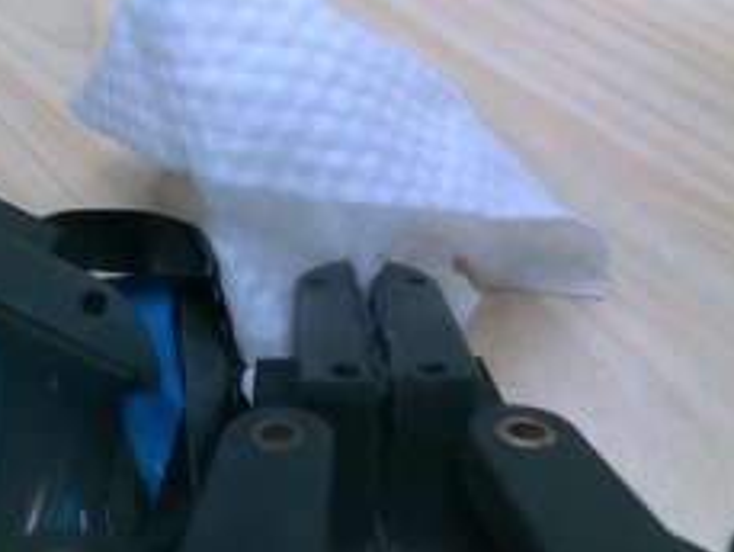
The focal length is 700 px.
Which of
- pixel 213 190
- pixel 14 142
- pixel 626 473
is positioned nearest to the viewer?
pixel 213 190

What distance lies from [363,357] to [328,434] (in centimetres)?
1.1

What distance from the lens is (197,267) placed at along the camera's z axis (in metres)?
0.090

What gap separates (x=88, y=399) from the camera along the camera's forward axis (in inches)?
3.62

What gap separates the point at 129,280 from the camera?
9.5 cm

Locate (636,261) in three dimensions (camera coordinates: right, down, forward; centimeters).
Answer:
(4.4, -0.2, 11.9)

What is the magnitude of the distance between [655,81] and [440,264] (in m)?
0.068

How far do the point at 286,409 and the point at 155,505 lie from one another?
2.4cm

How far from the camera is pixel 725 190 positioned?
0.123 metres

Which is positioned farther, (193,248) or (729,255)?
(729,255)

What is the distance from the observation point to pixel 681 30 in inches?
5.52

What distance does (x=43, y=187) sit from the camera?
0.496 feet

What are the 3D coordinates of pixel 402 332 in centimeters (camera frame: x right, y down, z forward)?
(0.4, 0.6, 7.6)

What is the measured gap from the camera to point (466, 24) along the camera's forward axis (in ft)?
0.495

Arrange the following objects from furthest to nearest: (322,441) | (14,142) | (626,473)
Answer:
(14,142), (626,473), (322,441)

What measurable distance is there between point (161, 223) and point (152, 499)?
0.037 m

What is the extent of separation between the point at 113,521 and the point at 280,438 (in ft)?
0.094

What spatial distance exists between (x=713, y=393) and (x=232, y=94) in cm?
8.2

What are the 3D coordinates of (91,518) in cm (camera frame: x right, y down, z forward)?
(-3.2, 2.8, 7.8)

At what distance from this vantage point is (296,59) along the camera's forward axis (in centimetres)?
8.4

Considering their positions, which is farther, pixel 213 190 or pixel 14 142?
pixel 14 142

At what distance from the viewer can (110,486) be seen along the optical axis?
0.083 meters

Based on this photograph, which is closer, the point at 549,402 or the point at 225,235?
the point at 225,235
